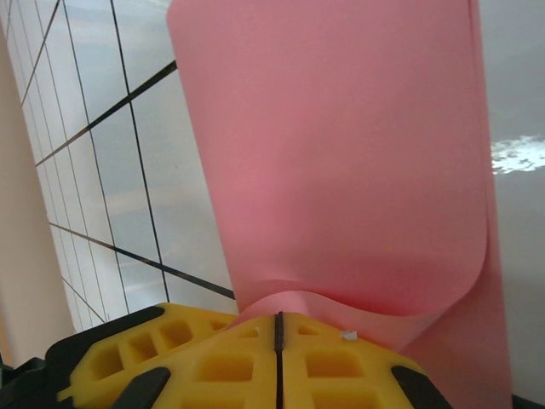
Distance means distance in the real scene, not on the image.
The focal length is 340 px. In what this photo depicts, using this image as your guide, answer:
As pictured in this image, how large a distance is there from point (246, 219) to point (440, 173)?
0.240 feet

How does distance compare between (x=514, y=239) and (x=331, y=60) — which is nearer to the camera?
(x=514, y=239)

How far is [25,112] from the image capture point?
544 mm

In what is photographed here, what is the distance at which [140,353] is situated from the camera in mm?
117

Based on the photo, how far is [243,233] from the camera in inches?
5.10

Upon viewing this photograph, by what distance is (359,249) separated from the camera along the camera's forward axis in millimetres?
89

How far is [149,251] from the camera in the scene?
8.48 inches

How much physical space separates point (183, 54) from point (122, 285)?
0.218m

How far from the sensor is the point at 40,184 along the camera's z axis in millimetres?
600

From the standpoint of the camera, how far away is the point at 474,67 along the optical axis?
0.199 ft

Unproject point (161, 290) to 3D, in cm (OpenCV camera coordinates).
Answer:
(-7.0, 5.2, 21.3)

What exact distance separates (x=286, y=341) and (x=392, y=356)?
0.022 metres

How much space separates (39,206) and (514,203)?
721 millimetres

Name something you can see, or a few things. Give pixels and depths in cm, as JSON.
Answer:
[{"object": "paper", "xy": [341, 162], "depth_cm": 8.8}]

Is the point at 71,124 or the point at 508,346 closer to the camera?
the point at 508,346

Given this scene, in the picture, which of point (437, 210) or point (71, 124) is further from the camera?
point (71, 124)

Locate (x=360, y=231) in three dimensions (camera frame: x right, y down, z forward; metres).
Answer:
(0.023, 0.006, 0.087)

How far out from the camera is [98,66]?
22.0cm
